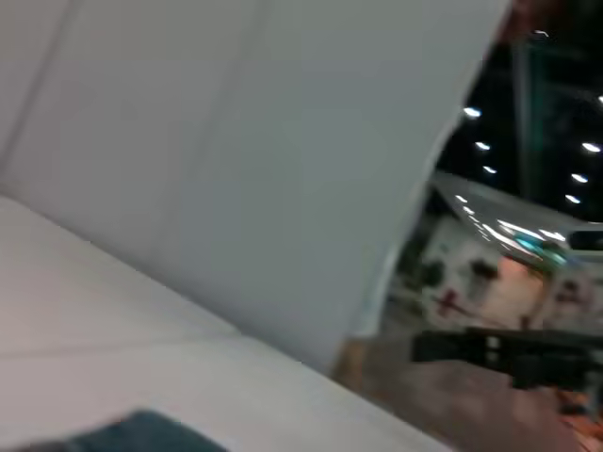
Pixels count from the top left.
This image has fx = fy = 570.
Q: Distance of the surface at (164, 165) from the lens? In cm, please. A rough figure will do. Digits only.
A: 103
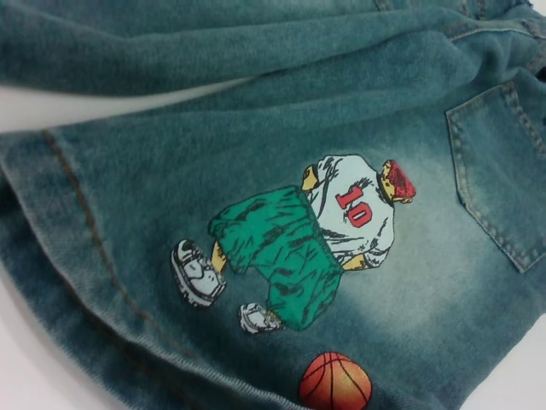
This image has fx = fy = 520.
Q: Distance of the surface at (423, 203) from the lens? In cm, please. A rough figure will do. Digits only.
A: 29
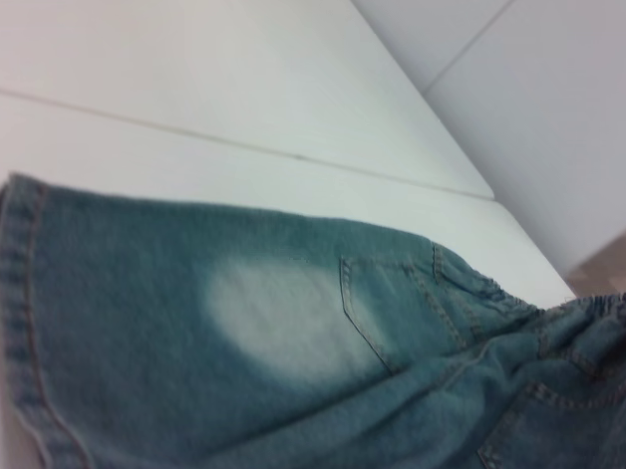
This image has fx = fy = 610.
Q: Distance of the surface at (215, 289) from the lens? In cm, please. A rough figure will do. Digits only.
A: 36
